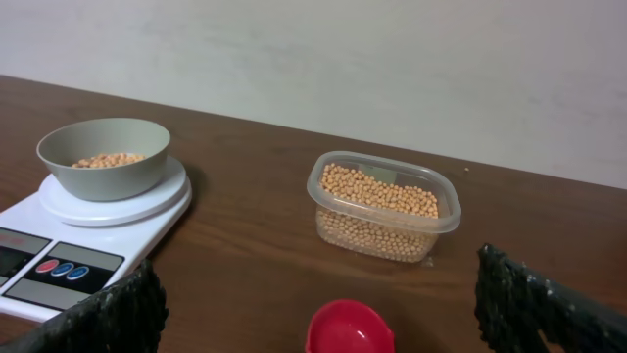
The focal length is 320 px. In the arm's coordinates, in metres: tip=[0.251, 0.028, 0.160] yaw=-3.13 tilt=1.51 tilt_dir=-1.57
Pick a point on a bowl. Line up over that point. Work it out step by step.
Bowl: pixel (112, 135)
Spot straight below the gripper: below the image
Error right in the image ≈ -0.225 m
Error up in the image ≈ 0.281 m
Image right, in the arm's axes = (cos(yaw), sin(yaw)) = (cos(-3.13), sin(-3.13)) = (-1.000, -0.012)
Image up, in the arm's axes = (-sin(yaw), cos(yaw)) = (0.012, -1.000)
Move = error right × image right + error up × image up = -0.225 × (-1.000, -0.012) + 0.281 × (0.012, -1.000) = (0.228, -0.278) m
New position = tip + move = (0.251, 0.028) + (0.228, -0.278) = (0.479, -0.250) m
Length of the move = √(0.228² + (-0.278)²) = 0.360 m
Lined up before moving (within 0.02 m)? 0.360 ≥ 0.02, so no
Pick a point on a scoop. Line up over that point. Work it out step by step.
Scoop: pixel (349, 329)
Spot straight below the gripper: below the image
Error right in the image ≈ 0.050 m
Error up in the image ≈ 0.097 m
Image right, in the arm's axes = (cos(yaw), sin(yaw)) = (cos(-3.13), sin(-3.13)) = (-1.000, -0.012)
Image up, in the arm's axes = (-sin(yaw), cos(yaw)) = (0.012, -1.000)
Move = error right × image right + error up × image up = 0.050 × (-1.000, -0.012) + 0.097 × (0.012, -1.000) = (-0.049, -0.098) m
New position = tip + move = (0.251, 0.028) + (-0.049, -0.098) = (0.202, -0.070) m
Length of the move = √((-0.049)² + (-0.098)²) = 0.110 m
Lined up before moving (within 0.02 m)? 0.110 ≥ 0.02, so no
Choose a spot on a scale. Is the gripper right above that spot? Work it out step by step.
Scale: pixel (76, 241)
Spot straight below the gripper: below the image
Error right in the image ≈ -0.197 m
Error up in the image ≈ 0.156 m
Image right, in the arm's axes = (cos(yaw), sin(yaw)) = (cos(-3.13), sin(-3.13)) = (-1.000, -0.012)
Image up, in the arm's axes = (-sin(yaw), cos(yaw)) = (0.012, -1.000)
Move = error right × image right + error up × image up = -0.197 × (-1.000, -0.012) + 0.156 × (0.012, -1.000) = (0.199, -0.154) m
New position = tip + move = (0.251, 0.028) + (0.199, -0.154) = (0.450, -0.126) m
Length of the move = √(0.199² + (-0.154)²) = 0.252 m
Lined up (within 0.02 m)? 0.252 ≥ 0.02, so no
